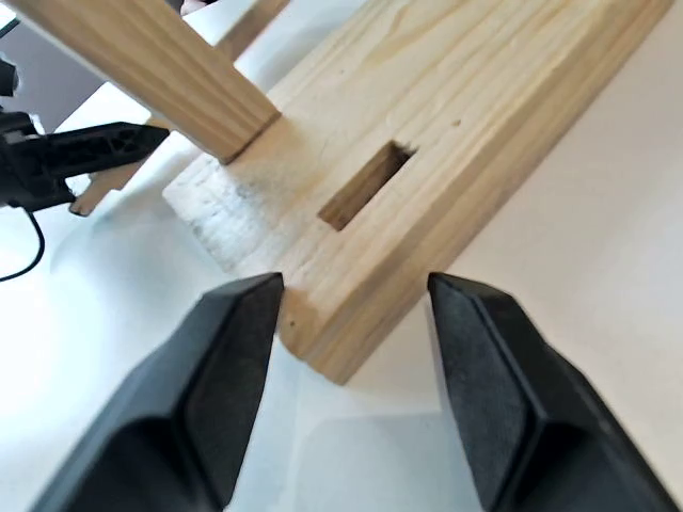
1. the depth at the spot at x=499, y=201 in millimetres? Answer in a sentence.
Measured from the camera, the spot at x=499, y=201 is 111 mm away.
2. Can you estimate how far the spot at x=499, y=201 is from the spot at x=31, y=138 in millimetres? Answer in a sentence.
Measured in 3D, the distance from the spot at x=31, y=138 to the spot at x=499, y=201 is 291 mm.
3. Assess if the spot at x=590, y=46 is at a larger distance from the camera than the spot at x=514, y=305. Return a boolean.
true
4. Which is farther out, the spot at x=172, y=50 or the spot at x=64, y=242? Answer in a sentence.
Between the spot at x=172, y=50 and the spot at x=64, y=242, the object deeper in the scene is the spot at x=64, y=242.
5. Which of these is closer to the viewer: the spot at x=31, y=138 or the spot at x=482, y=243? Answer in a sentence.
When the spot at x=31, y=138 and the spot at x=482, y=243 are compared by distance to the camera, the closer is the spot at x=482, y=243.
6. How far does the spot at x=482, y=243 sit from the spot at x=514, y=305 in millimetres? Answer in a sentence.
As the crow flies, the spot at x=514, y=305 to the spot at x=482, y=243 is 47 mm.
